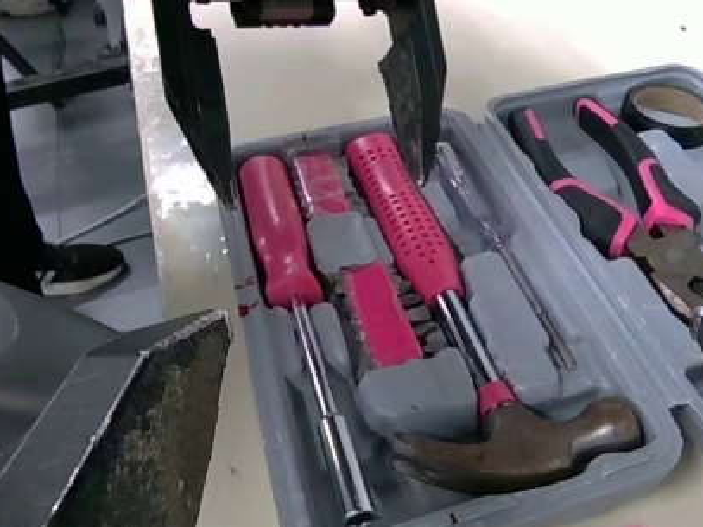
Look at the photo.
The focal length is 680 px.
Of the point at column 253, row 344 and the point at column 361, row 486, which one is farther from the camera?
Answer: The point at column 253, row 344.
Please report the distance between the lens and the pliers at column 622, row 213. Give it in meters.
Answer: About 0.259 meters.
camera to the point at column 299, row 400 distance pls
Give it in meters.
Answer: About 0.218 meters.
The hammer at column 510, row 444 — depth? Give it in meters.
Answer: About 0.193 meters.
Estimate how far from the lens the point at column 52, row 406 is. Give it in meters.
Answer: About 0.069 meters.
